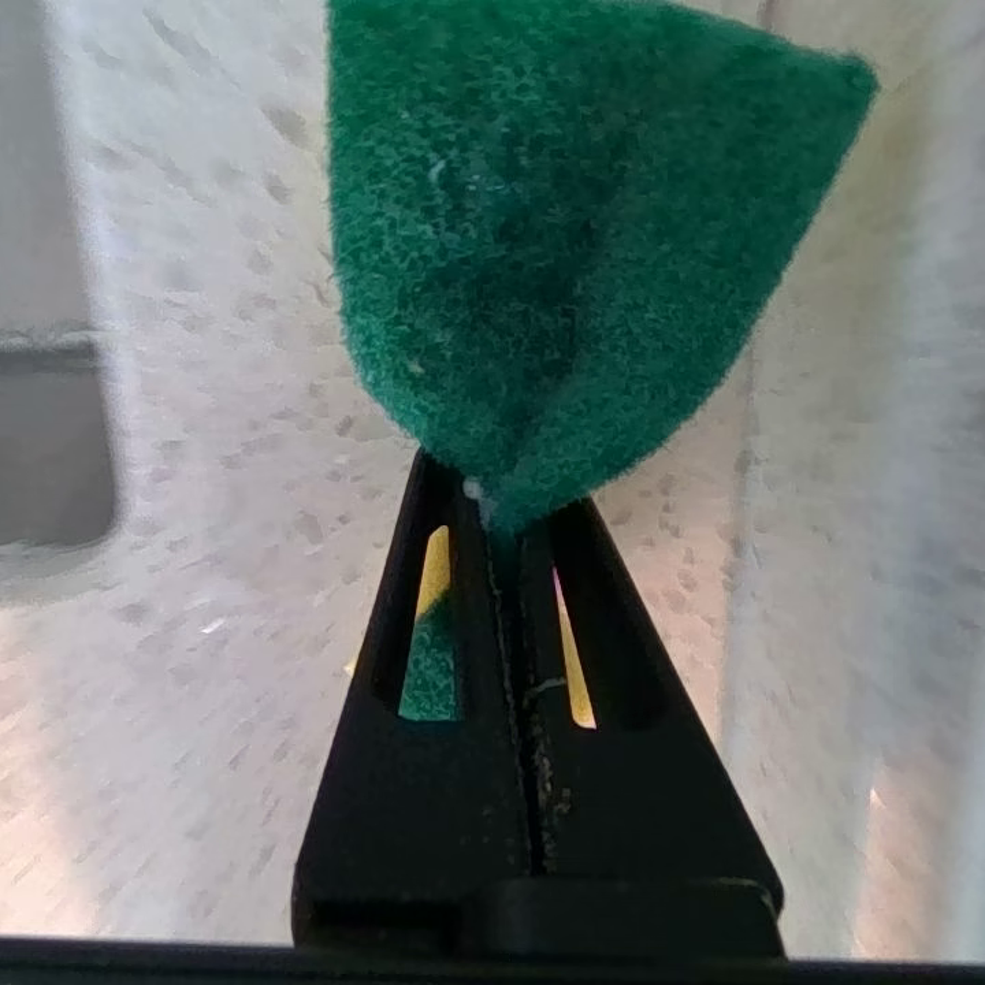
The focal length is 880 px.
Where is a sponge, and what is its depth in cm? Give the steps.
Pixel: (590, 145)
Opposite edges: (335, 267), (783, 267)
Span in pixels = 783 - 335 = 448 px
Real span ≈ 5.0 cm
Depth = focal length × real span / span in pixels = 880 × 5.0 / 448 = 9.8 cm
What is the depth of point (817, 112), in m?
0.094
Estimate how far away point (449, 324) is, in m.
0.102
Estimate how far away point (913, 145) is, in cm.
11.1
